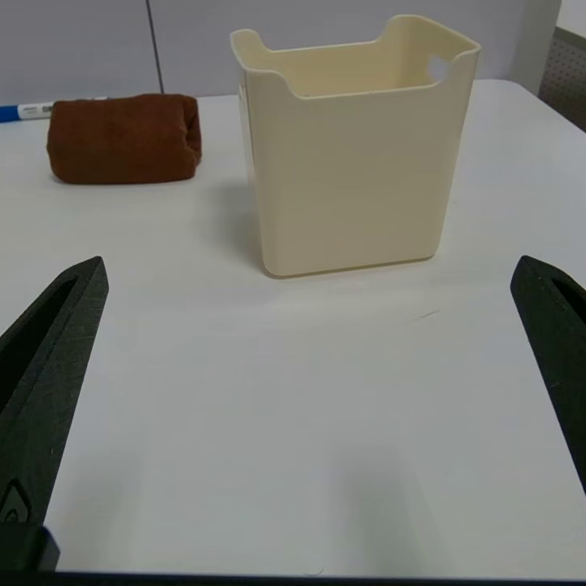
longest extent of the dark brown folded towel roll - 12.6 centimeters
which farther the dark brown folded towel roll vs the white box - The dark brown folded towel roll
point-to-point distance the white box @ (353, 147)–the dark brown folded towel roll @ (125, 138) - 21.9 centimeters
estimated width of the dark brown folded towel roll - 7.0 centimeters
